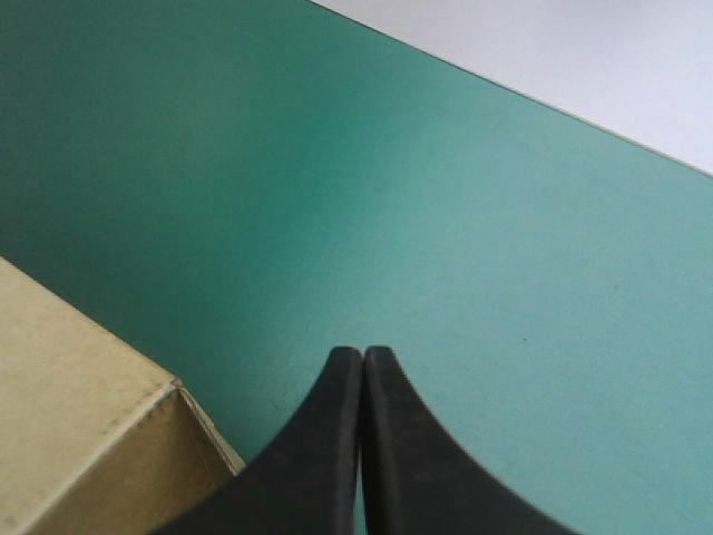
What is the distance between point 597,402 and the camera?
40.9cm

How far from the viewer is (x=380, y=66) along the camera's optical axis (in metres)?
0.534

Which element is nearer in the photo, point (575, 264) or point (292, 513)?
point (292, 513)

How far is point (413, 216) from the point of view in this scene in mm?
468

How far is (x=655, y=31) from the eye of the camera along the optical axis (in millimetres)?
486

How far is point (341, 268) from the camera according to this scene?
1.469 ft

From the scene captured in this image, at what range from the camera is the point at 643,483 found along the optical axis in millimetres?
388

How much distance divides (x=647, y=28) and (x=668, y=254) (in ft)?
0.655

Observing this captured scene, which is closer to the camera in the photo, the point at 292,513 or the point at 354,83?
the point at 292,513

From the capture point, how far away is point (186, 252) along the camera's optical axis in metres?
0.451

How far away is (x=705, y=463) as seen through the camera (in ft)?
1.292

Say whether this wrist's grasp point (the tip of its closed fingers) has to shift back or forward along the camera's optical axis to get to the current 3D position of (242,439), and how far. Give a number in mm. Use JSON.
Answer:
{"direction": "forward", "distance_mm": 271}

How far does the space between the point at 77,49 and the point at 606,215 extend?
512 millimetres

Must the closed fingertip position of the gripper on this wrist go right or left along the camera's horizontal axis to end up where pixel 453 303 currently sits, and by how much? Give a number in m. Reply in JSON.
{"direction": "right", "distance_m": 0.077}

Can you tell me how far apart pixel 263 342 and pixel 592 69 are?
39.4 centimetres

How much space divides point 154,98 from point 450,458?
1.659 feet

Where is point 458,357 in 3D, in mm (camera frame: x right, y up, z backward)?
(78, -88, -420)

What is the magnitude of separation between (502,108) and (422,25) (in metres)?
0.121

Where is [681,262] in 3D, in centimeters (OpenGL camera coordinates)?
(26.7, -1.7, -45.6)

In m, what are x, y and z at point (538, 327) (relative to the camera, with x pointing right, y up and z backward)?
(0.143, -0.067, -0.431)

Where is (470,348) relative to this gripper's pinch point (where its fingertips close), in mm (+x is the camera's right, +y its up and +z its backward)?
(87, -50, -300)

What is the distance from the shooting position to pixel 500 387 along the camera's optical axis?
411mm

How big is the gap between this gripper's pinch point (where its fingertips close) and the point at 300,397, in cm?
29.8

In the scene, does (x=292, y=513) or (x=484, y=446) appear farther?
(x=484, y=446)

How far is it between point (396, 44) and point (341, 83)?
0.071 m
